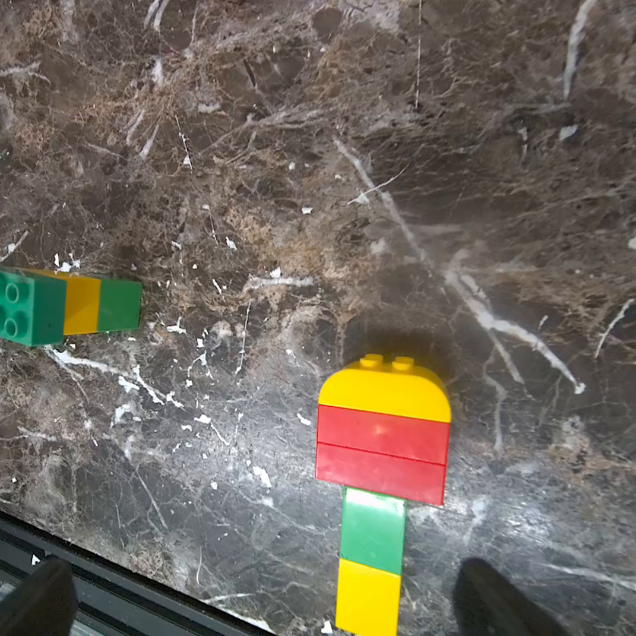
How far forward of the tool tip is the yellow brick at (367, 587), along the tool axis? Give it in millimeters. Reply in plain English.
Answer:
It's 75 millimetres.
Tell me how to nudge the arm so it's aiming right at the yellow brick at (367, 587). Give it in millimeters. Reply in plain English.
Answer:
Jog 53 millimetres to the right and 108 millimetres down.
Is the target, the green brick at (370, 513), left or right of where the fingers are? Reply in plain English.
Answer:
Right, I think.
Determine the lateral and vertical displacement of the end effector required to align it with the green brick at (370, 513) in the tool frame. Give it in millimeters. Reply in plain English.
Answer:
To center the green brick at (370, 513) on the tool axis, the gripper moves 53 millimetres to the right and 72 millimetres down.
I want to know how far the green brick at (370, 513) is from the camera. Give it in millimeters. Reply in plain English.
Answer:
Somewhere near 205 millimetres.
